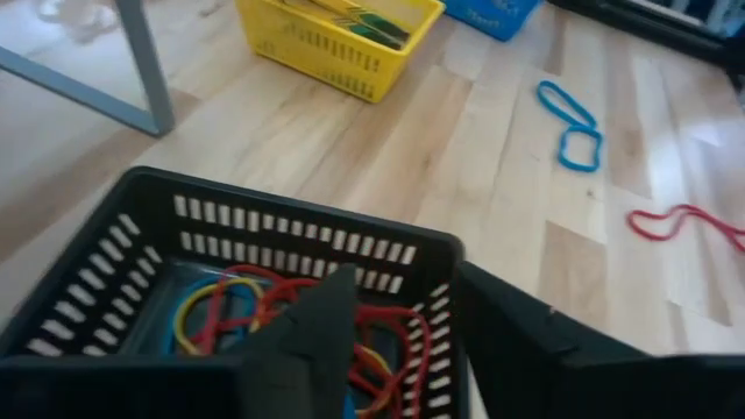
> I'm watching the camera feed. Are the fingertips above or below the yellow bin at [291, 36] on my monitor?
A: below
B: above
A
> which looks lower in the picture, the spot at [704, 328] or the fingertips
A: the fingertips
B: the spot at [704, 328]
B
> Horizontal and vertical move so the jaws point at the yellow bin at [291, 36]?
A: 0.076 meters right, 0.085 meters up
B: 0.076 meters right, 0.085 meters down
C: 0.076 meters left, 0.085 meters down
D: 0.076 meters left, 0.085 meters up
D
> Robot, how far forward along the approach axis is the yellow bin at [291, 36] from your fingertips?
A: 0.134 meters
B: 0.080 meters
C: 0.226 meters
C
